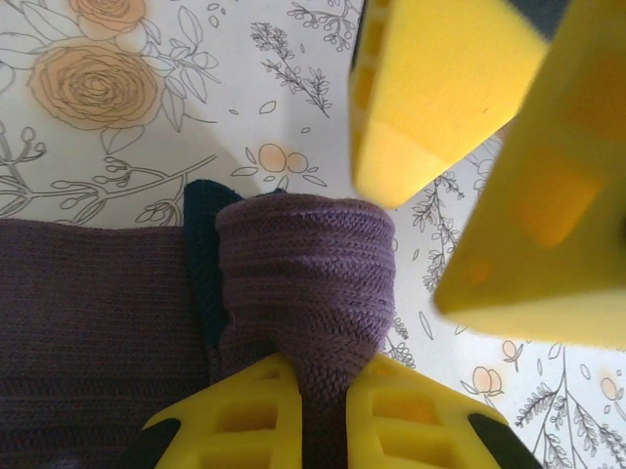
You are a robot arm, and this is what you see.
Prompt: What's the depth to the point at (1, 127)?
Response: Maybe 0.115 m.

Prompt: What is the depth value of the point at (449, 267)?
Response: Maybe 0.061 m.

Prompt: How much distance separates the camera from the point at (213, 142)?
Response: The depth is 0.140 m.

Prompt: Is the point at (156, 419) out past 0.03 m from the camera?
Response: yes

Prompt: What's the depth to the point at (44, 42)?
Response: Approximately 0.131 m.

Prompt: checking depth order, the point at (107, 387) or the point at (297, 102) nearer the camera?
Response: Closer: the point at (107, 387)

